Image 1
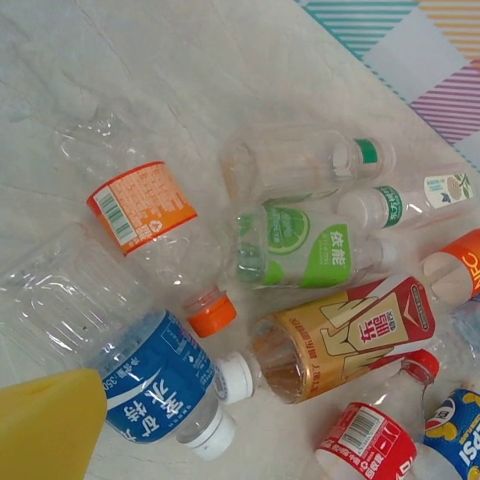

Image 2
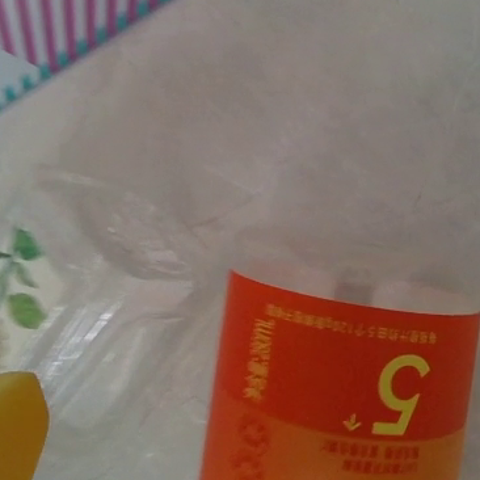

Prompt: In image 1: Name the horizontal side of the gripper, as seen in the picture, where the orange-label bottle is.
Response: Left

